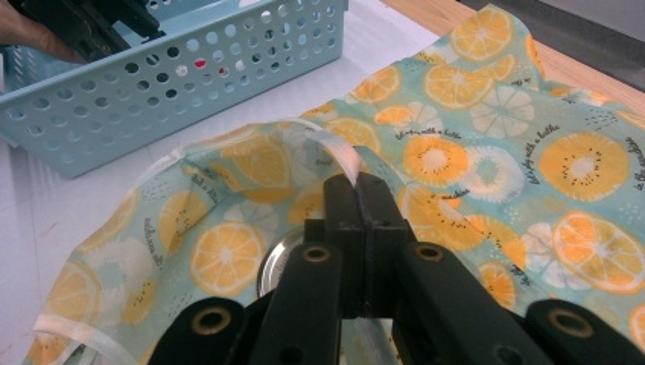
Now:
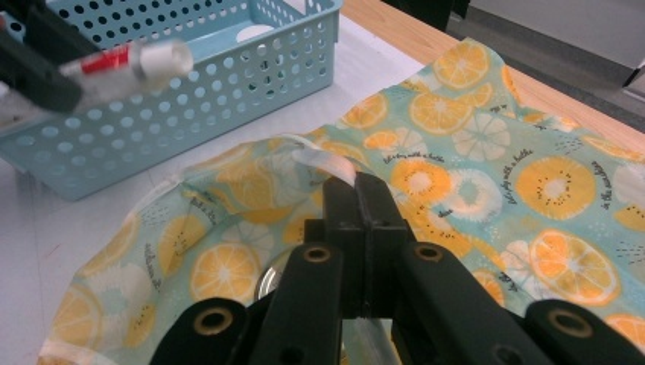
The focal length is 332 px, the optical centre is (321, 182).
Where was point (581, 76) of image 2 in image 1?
[601, 55]
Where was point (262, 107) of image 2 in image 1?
[266, 80]
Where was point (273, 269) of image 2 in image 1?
[277, 251]
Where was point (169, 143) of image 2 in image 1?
[169, 118]
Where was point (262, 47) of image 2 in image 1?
[266, 15]
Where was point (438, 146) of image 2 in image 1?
[455, 122]
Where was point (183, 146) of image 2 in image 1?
[184, 122]
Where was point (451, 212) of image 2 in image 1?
[467, 192]
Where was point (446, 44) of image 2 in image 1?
[462, 15]
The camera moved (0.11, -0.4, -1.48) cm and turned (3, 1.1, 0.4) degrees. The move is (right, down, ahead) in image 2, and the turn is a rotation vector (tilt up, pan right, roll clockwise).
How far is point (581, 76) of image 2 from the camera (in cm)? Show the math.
In image 1: (601, 55)
Lens distortion: small
Without the rotation = (601, 55) rotated by (-3, -1.1, -0.4) degrees = (585, 74)
Disparity in x = 585 - 581 = 4 px, too small to triangulate
Depth: about 131.5 cm
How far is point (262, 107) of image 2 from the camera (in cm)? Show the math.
In image 1: (266, 80)
Lens distortion: small
Without the rotation = (266, 80) rotated by (-3, -1.1, -0.4) degrees = (260, 99)
Disparity in y = 99 - 107 = -8 px, too small to triangulate
Depth: about 31.7 cm
